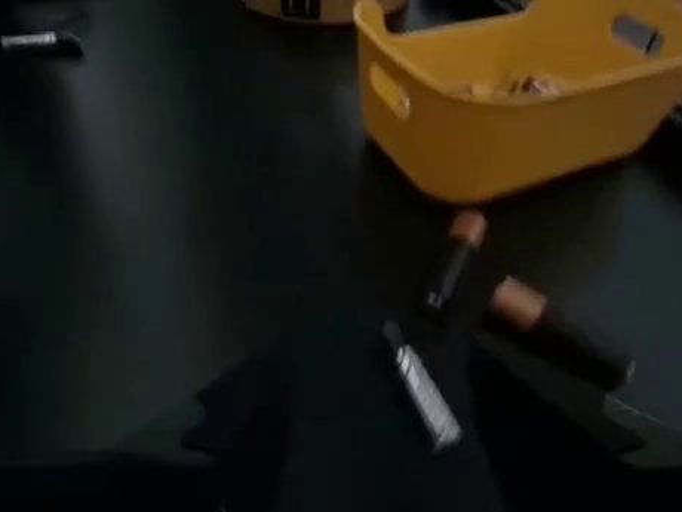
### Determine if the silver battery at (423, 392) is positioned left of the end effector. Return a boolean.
false

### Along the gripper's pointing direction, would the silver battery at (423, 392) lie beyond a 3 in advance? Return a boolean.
false

